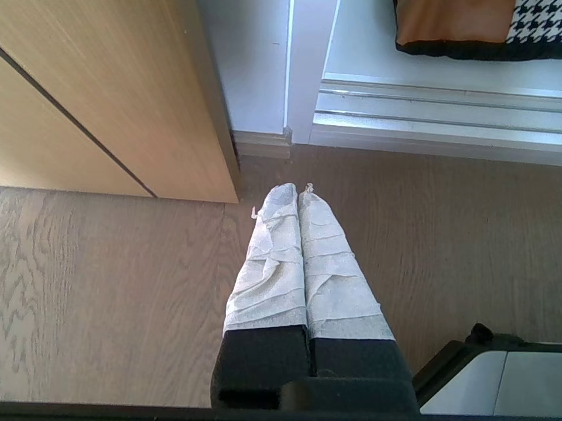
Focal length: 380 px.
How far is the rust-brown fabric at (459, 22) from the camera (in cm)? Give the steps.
True size ≈ 17.3 cm
Edge pixels: (397, 22), (510, 22)
Size in the image = 510 - 397 = 113 px
Depth = focal length · true size / size in the image = 380 · 17.3 / 113 = 58.2 cm
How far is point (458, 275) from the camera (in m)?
0.67
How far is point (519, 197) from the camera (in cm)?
69.9
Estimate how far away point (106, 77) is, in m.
0.32
